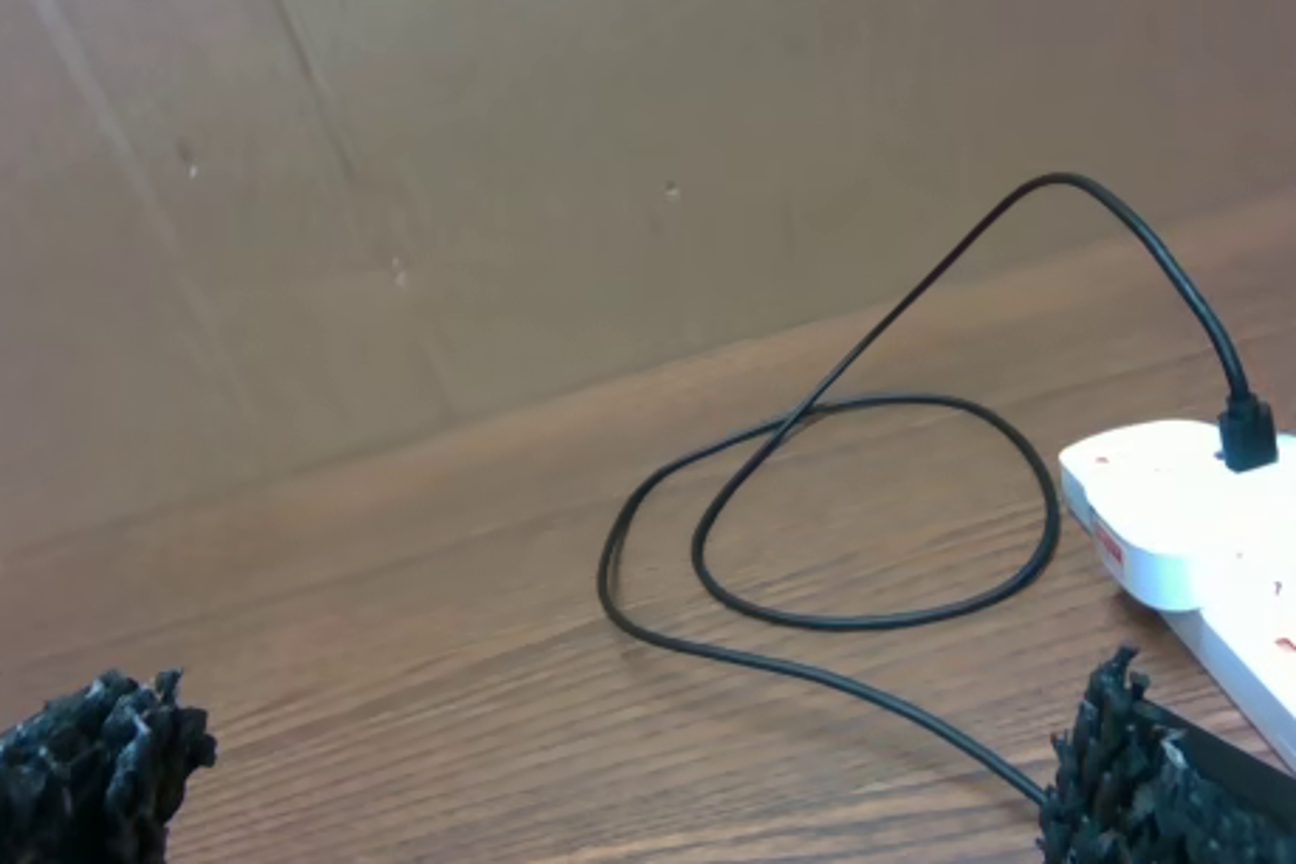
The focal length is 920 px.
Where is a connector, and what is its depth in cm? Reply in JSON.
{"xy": [1246, 422], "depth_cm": 27.4}
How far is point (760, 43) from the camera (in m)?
0.55
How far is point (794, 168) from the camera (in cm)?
57.9
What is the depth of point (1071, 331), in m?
0.50
